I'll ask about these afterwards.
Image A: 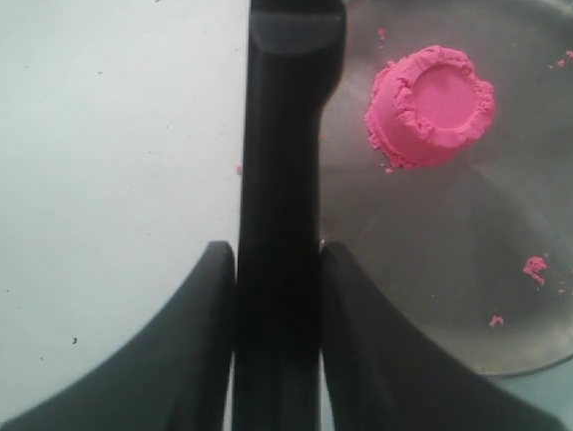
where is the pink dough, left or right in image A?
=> Right.
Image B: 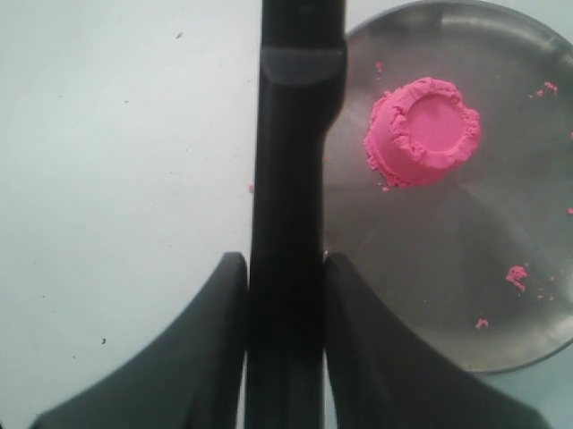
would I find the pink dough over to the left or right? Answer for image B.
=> Right.
